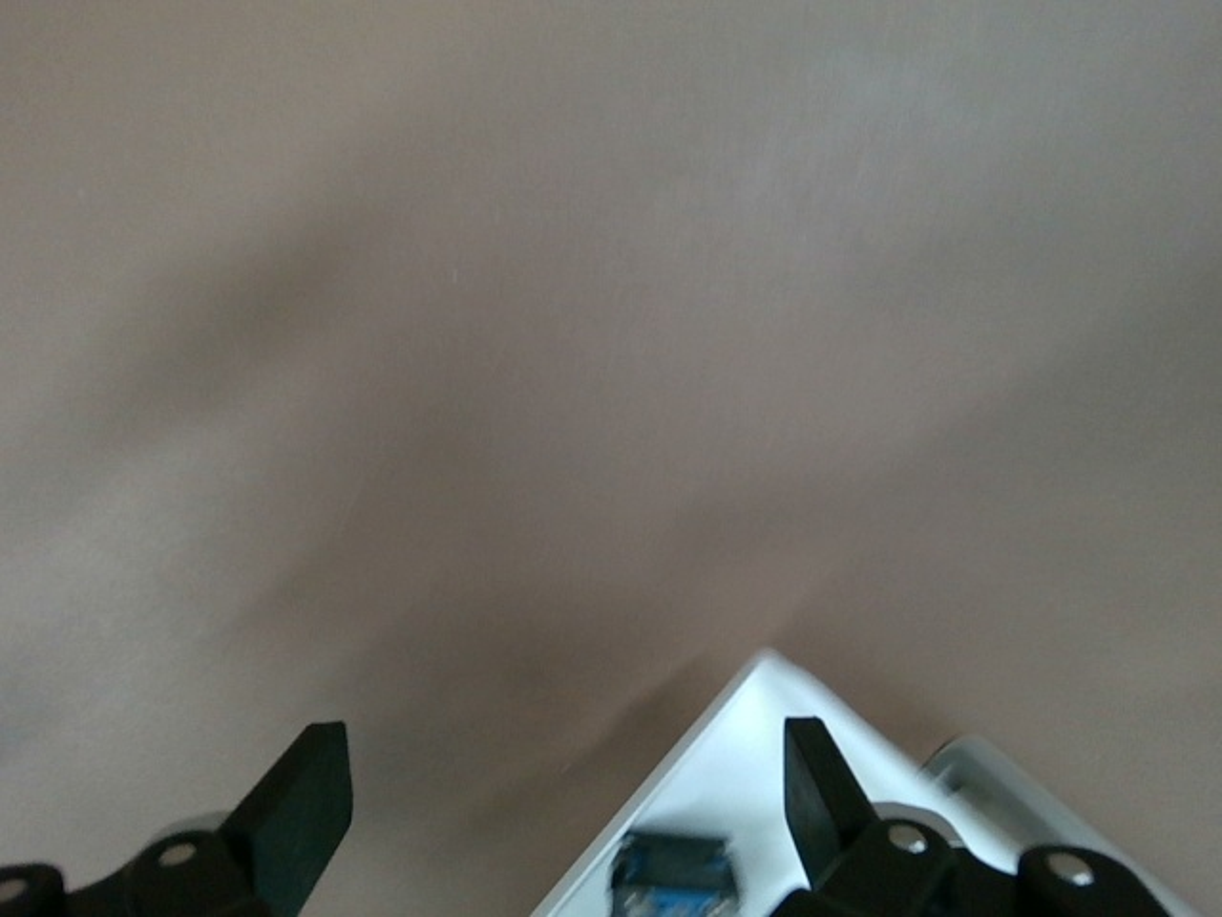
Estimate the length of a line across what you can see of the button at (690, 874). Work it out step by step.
True size: about 3.6 cm
Edge pixels: (611, 874), (734, 874)
Size in the image = 734 - 611 = 123 px
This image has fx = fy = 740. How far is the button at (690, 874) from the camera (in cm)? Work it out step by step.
Distance = focal length * true size / size in the image = 740 * 3.6 / 123 = 21.7 cm
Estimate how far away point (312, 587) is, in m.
0.303
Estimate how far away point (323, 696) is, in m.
0.306
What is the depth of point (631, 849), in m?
0.223
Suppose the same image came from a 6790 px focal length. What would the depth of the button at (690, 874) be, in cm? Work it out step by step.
Distance = focal length * true size / size in the image = 6790 * 3.6 / 123 = 198.7 cm
